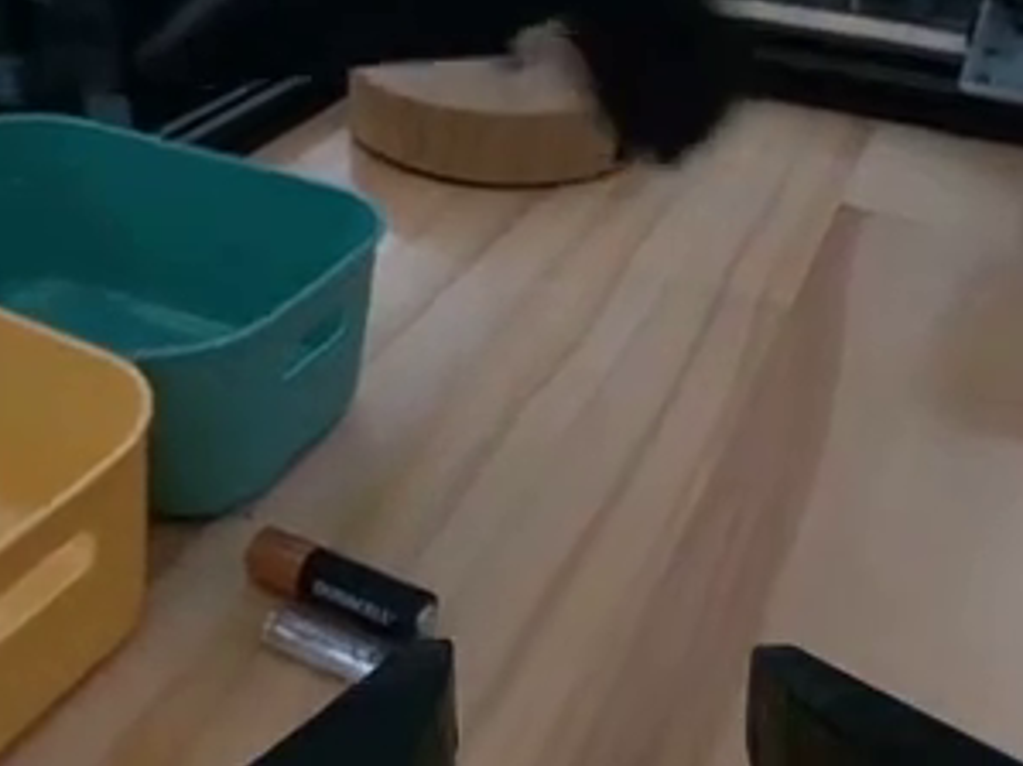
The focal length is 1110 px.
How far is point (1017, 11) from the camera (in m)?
0.615
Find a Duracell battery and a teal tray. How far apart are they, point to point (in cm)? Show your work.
Duracell battery: at (295, 569), depth ≈ 27.1 cm
Teal tray: at (189, 258), depth ≈ 35.9 cm
Gap in the image plane ≈ 10.8 cm
Depth gap = 35.9 - 27.1 = 8.8 cm
Total distance = √(gap in the image plane² + depth gap²) = √(10.8² + 8.8²) = 13.9 cm
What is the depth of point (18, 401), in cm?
26.7
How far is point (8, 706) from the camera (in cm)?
22.9
